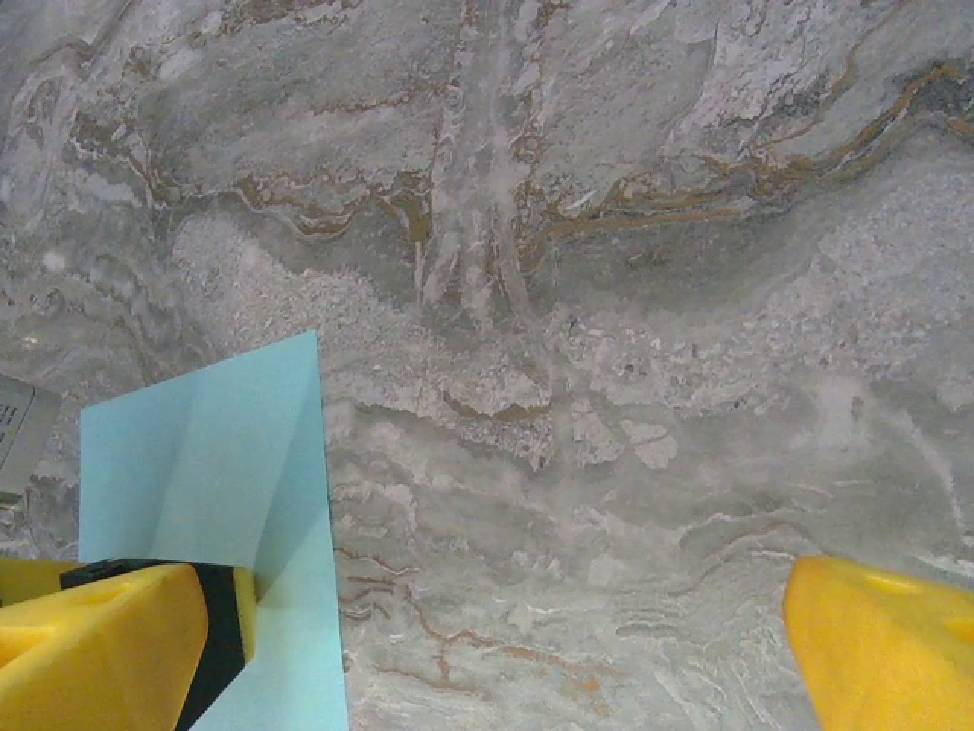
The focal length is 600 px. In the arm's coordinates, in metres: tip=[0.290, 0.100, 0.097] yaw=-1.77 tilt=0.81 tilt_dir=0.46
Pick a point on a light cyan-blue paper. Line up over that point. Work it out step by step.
Light cyan-blue paper: at (204, 463)
Going straight down, the gripper lands at: (659, 534)
Gap right in the picture ~ -0.208 m
Gap up in the picture ~ 0.023 m
Picture right, in the arm's axes = (cos(yaw), sin(yaw)) = (cos(-1.77), sin(-1.77)) = (-0.198, -0.980)
Picture up, in the arm's axes = (-sin(yaw), cos(yaw)) = (0.980, -0.198)
Move = gap right * picture right + gap up * picture up = -0.208 * (-0.198, -0.980) + 0.023 * (0.980, -0.198) = (0.064, 0.199) m
New position = tip + move = (0.290, 0.100) + (0.064, 0.199) = (0.354, 0.299) m
Distance to move = sqrt(0.064**2 + 0.199**2) = 0.209 m
Lined up before moving (within 0.02 m)? 0.209 >= 0.02, so no
